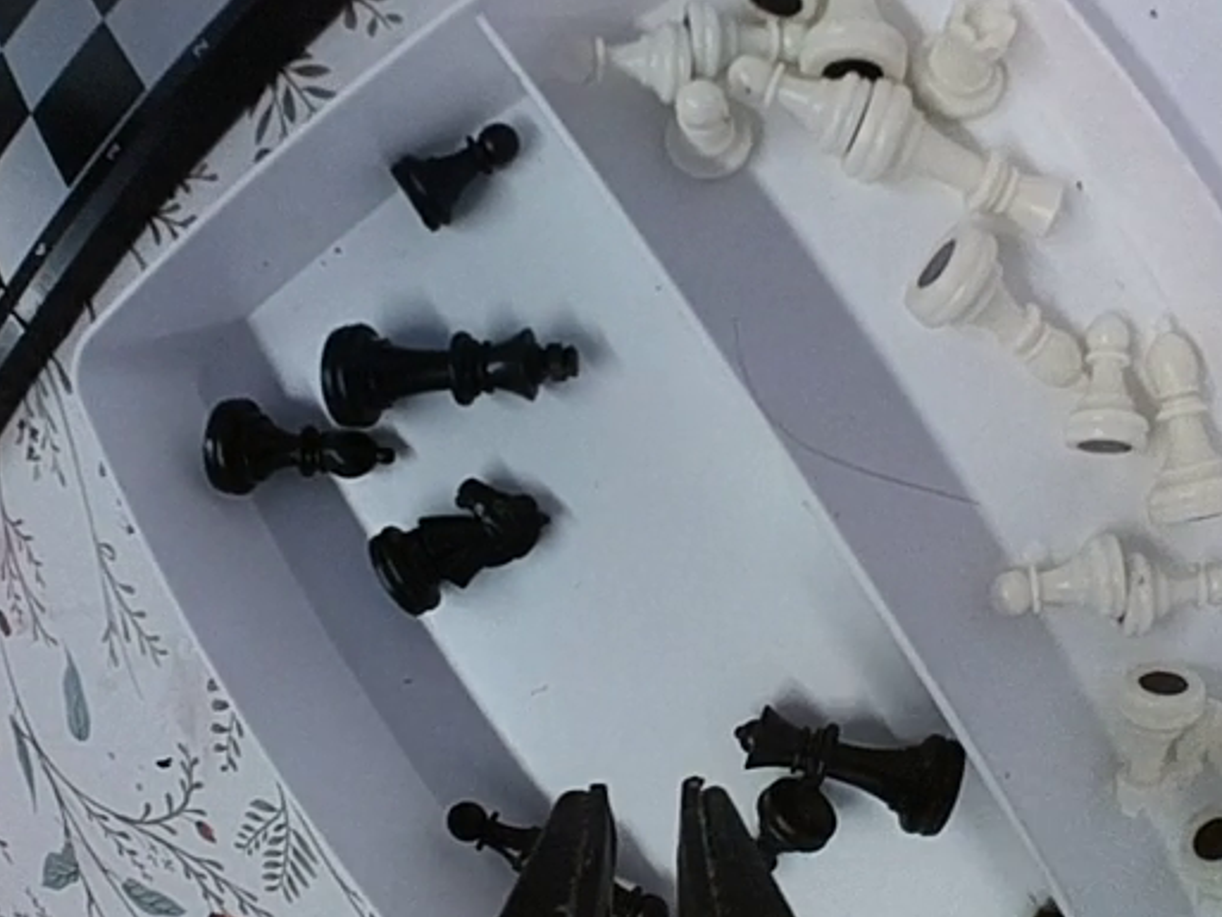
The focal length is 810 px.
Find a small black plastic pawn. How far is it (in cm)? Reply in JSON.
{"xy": [432, 182], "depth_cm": 14.4}
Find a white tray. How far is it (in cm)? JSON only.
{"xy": [756, 582], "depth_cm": 14.3}
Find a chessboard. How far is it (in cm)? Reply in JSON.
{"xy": [84, 3], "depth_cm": 15.8}
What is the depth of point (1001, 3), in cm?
12.5
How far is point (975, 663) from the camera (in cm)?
13.3
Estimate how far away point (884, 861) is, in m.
0.137
